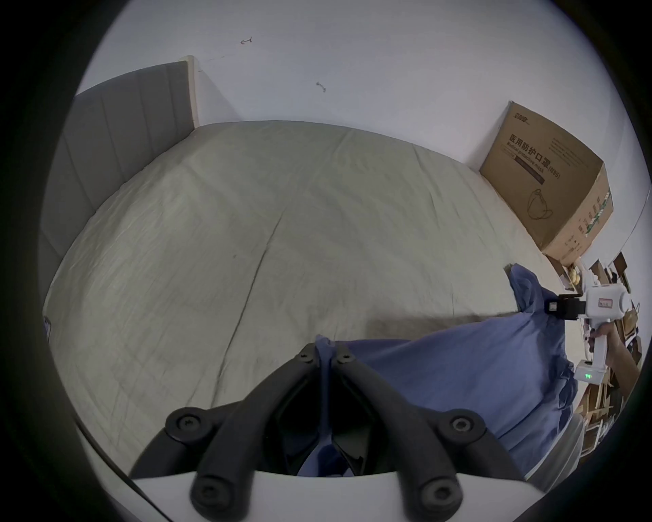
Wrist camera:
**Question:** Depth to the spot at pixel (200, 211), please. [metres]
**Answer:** The spot at pixel (200, 211) sits about 0.277 metres away.

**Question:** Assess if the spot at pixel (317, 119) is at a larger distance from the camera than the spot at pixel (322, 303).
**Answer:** yes

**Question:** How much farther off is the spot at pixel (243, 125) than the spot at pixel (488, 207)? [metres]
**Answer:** 0.134 metres farther.

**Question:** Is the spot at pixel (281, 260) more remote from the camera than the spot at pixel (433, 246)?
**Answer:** no

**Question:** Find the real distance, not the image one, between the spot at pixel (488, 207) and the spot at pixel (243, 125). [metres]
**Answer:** approx 0.964 metres

